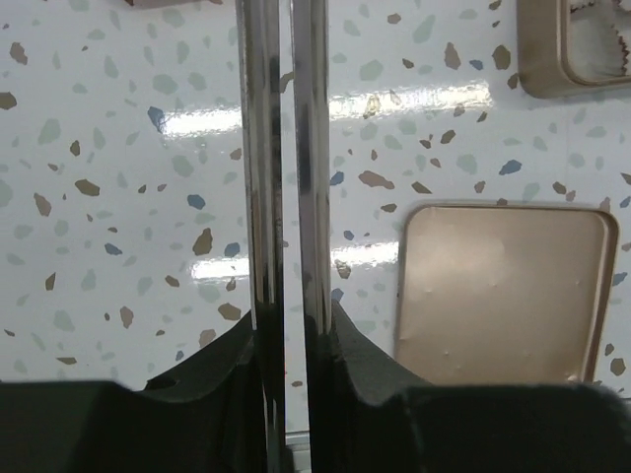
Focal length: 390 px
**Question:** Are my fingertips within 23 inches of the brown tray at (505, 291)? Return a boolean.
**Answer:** true

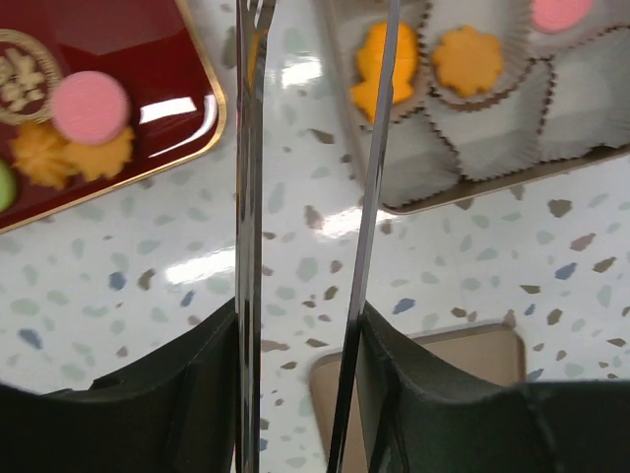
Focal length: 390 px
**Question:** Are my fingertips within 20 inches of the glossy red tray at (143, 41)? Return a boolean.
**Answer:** true

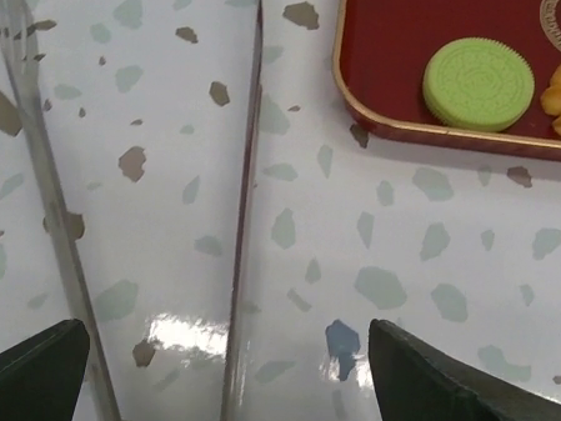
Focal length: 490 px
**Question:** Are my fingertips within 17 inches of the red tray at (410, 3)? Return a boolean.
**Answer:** true

